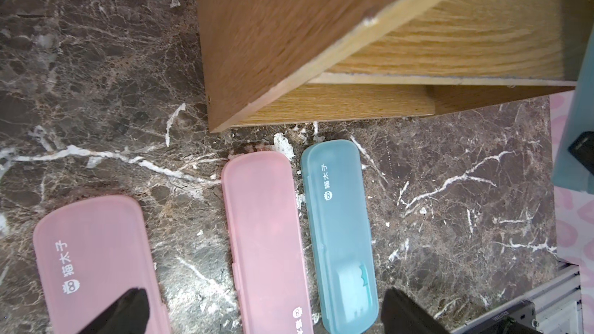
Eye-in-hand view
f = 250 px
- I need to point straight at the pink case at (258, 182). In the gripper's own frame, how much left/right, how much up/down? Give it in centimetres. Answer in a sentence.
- To center the pink case at (258, 182) on the tool axis, the gripper moves 0.6 cm left and 4.3 cm down.
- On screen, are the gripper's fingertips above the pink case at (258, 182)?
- No.
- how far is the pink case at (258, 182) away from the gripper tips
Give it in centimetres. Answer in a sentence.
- Distance from the claw tips to the pink case at (258, 182) is estimated at 15.8 cm.
